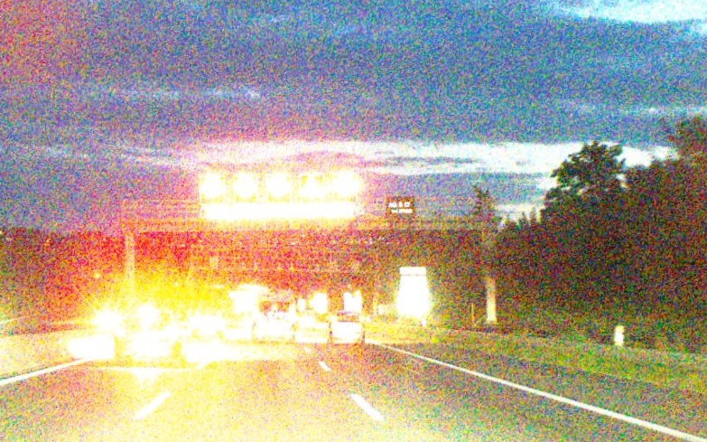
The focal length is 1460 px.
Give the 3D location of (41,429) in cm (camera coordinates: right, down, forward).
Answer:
(-391, 248, 1801)

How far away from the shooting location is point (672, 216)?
48.2 metres

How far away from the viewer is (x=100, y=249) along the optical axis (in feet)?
196

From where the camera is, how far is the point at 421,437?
58.5 ft

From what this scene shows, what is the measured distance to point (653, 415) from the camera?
22.7 m

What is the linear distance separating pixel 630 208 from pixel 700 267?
20.4ft

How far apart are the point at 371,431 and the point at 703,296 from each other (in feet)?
104

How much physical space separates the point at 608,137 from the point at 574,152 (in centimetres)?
200

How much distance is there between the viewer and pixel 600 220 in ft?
198

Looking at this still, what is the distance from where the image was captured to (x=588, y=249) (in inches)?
2456

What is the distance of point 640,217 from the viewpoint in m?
52.5

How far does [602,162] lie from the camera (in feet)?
243

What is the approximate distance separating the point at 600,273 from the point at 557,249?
4.84 m

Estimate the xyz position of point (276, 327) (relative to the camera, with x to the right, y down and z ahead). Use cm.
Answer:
(-353, 465, 6638)

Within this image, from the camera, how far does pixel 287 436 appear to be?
1770 cm

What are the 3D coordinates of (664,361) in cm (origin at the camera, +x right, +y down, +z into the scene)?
(758, 327, 3577)
